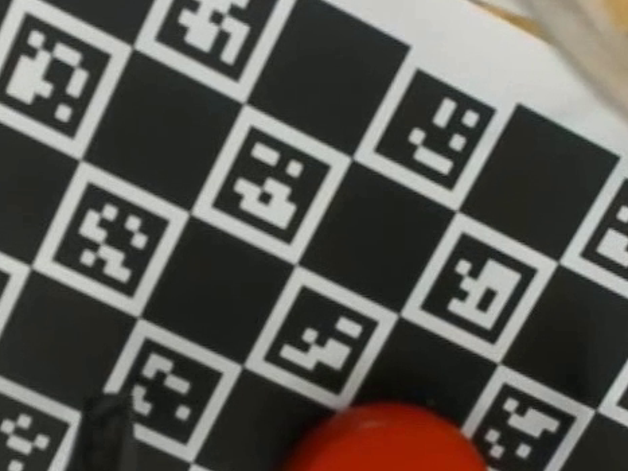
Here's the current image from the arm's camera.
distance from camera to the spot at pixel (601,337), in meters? It's roughly 0.176 m from the lens.
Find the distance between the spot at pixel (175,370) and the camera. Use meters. The spot at pixel (175,370) sits about 0.168 m away.
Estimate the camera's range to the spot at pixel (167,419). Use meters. Roughly 0.169 m from the viewpoint.
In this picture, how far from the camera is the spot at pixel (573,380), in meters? It's 0.177 m away.
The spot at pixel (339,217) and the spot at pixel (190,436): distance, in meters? approx 0.046 m
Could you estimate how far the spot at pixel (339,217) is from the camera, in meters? Maybe 0.167 m.
